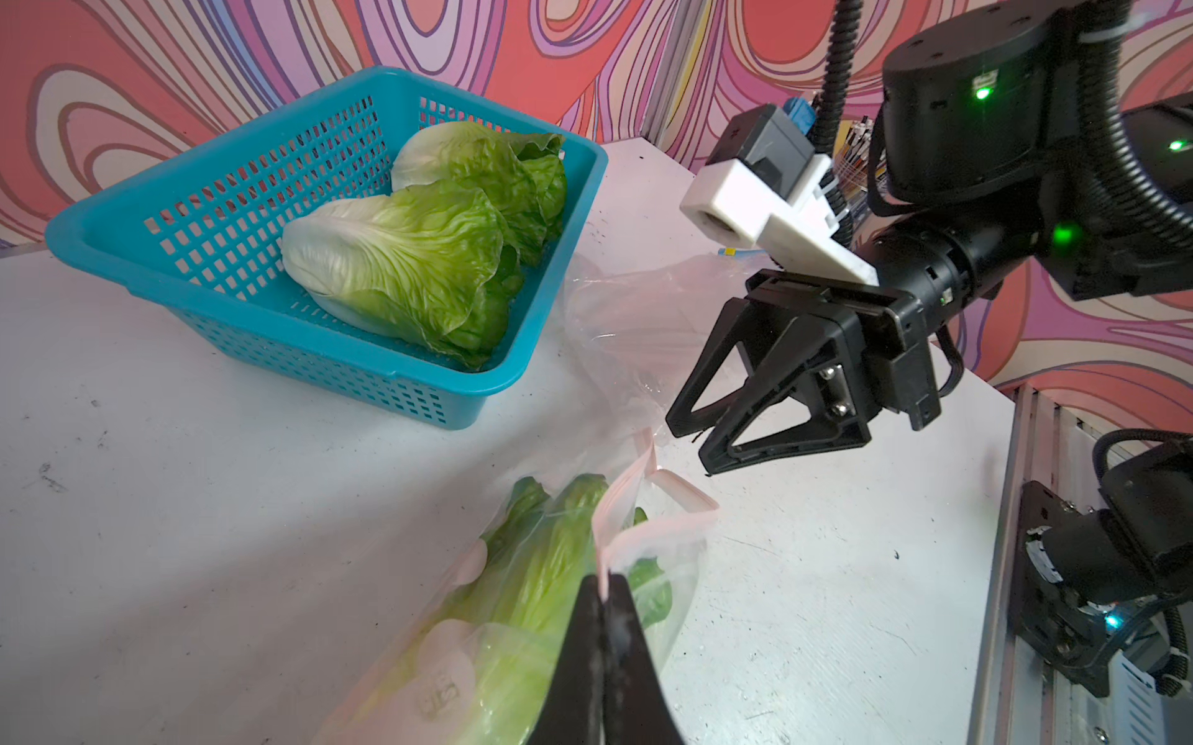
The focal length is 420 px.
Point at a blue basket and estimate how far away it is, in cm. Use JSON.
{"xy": [176, 234], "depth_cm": 27.4}
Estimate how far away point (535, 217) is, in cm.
39.8
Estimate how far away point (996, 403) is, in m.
0.55
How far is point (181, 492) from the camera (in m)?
0.25
